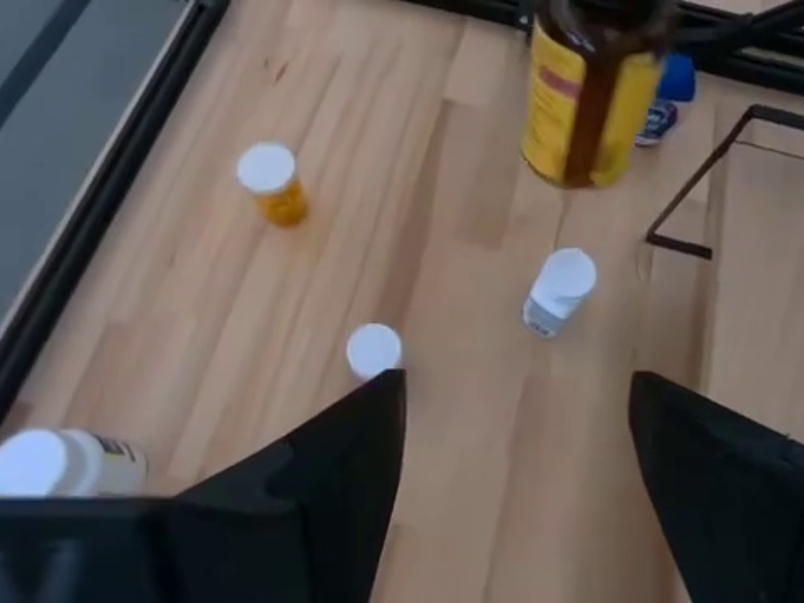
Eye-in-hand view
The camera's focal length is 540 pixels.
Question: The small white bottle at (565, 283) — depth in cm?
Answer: 40.0

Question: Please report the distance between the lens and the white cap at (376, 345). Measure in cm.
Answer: 37.9

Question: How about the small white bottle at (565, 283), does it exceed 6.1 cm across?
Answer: No

